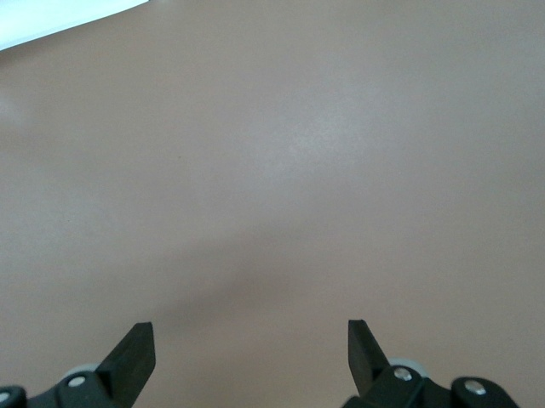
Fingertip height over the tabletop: 469 mm.
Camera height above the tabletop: 628 mm.
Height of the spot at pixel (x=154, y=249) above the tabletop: 0 mm.
